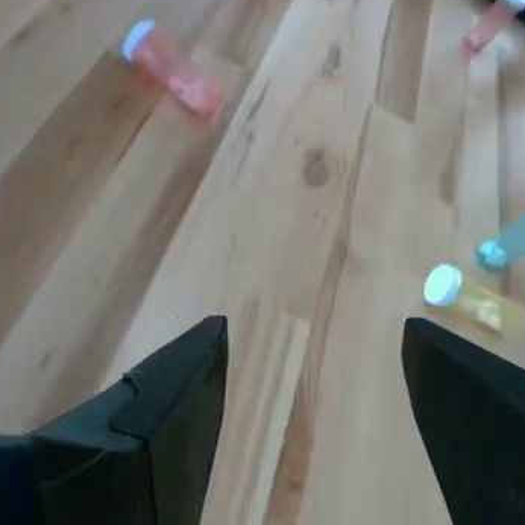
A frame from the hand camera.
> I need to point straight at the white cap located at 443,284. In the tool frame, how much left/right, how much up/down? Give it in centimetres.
To line the gripper up with the white cap located at 443,284 in its own frame, it should move 8.9 centimetres to the right and 6.3 centimetres down.
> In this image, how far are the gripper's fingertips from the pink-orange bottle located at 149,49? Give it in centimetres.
25.0 centimetres away.
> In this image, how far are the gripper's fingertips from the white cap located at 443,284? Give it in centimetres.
21.0 centimetres away.
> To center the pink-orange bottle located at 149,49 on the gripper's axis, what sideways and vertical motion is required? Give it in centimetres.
It's 8.9 centimetres to the left and 7.2 centimetres up.
